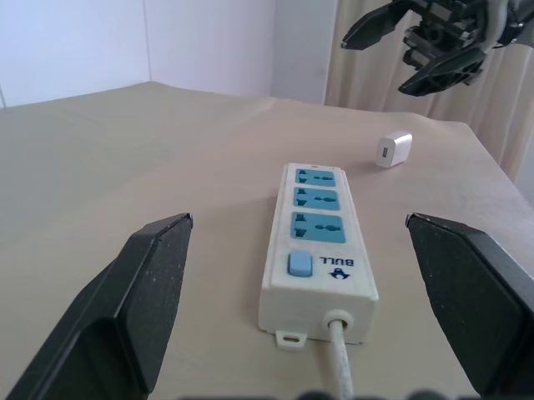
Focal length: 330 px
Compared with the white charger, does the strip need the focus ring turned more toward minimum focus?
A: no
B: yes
B: yes
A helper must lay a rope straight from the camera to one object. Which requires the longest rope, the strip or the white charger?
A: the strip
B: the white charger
B: the white charger
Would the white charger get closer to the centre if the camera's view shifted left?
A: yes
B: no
B: no
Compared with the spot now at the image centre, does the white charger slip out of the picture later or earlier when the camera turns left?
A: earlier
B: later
A: earlier
